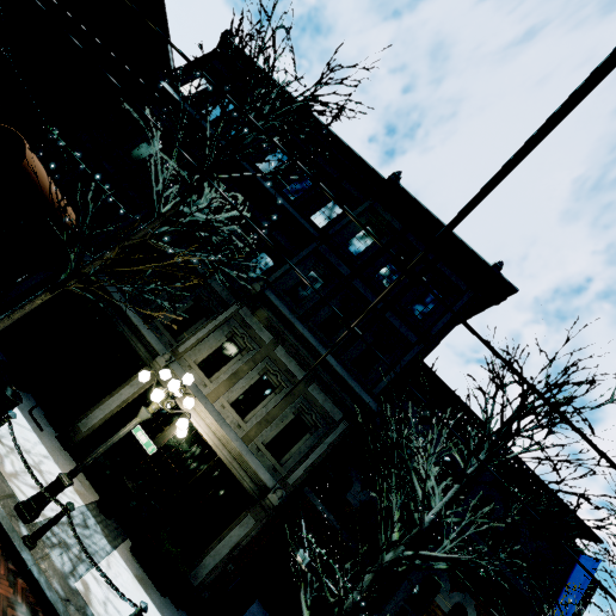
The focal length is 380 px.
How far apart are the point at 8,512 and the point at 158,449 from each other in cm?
464

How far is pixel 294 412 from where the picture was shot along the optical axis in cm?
1184

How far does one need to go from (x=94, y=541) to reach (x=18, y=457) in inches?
96.7

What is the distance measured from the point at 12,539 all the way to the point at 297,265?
10268 millimetres

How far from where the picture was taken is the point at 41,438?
9392 millimetres

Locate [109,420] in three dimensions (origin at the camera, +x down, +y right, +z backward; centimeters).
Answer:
(324, -578, -1080)

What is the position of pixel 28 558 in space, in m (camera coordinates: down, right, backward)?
(3.95, -4.45, -5.90)

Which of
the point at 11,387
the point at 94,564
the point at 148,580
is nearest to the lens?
the point at 94,564

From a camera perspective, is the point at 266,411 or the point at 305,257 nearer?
the point at 266,411

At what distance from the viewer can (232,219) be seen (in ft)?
46.1

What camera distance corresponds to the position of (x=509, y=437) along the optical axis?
25.2 ft

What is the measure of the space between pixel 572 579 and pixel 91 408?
14.3 metres

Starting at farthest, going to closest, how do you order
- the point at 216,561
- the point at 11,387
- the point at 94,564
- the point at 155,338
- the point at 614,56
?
1. the point at 155,338
2. the point at 216,561
3. the point at 11,387
4. the point at 94,564
5. the point at 614,56

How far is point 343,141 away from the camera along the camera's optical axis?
15.4 m

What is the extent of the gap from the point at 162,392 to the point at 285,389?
5462mm

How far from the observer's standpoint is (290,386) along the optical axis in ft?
39.8

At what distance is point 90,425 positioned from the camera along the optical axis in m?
10.6

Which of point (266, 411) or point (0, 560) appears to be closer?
point (0, 560)

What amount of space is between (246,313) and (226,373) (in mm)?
2040

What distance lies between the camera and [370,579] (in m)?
7.57

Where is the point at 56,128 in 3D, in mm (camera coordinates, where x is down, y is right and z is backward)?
(-6939, -9697, -13867)

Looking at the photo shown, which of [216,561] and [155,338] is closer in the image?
[216,561]

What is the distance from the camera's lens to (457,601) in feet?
36.9
